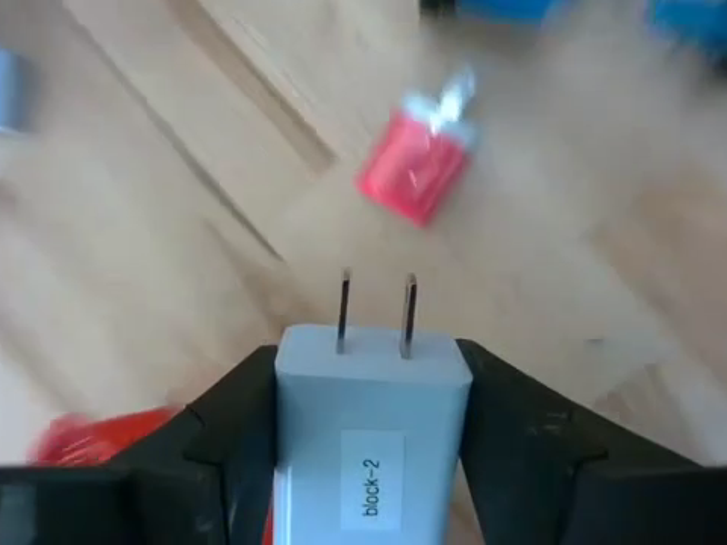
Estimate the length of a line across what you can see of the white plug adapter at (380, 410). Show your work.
True size: about 3.3 cm
Edge pixels: (277, 409), (463, 411)
Size in pixels = sqrt((463 - 277)^2 + (411 - 409)^2) = 186 px
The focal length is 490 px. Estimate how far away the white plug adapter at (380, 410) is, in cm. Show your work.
Distance from the camera = focal length * true size / size in pixels = 490 * 3.3 / 186 = 8.7 cm
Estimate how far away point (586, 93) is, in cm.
16.5
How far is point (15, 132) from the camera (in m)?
0.22
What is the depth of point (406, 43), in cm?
17.7
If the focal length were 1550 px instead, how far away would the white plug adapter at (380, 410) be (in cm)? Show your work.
Distance from the camera = focal length * true size / size in pixels = 1550 * 3.3 / 186 = 27.5 cm
